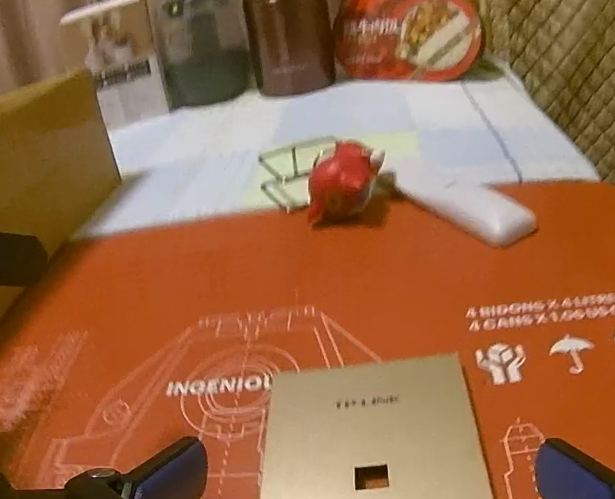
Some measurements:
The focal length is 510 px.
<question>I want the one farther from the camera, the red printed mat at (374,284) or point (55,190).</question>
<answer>point (55,190)</answer>
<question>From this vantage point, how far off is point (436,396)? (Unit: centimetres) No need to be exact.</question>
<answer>20 cm</answer>
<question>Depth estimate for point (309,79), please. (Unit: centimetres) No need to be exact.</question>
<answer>67 cm</answer>
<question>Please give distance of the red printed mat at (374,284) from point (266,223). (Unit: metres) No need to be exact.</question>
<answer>0.12 m</answer>
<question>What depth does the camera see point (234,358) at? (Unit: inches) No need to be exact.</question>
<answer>10 in</answer>
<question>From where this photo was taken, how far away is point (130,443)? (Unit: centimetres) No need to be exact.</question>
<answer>23 cm</answer>
